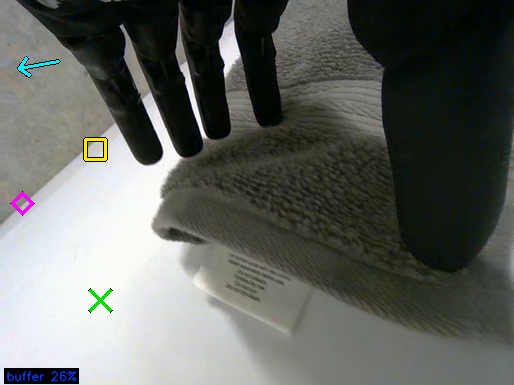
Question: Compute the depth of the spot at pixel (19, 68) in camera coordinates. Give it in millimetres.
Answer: about 549 millimetres

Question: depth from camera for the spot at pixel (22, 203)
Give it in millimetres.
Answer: about 614 millimetres

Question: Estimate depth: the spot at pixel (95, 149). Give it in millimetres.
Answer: about 555 millimetres

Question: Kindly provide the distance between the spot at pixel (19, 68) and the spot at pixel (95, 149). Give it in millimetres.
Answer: about 194 millimetres

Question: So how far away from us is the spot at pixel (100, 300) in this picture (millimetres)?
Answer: about 197 millimetres

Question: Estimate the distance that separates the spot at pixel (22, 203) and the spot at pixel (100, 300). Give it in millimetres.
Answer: about 554 millimetres

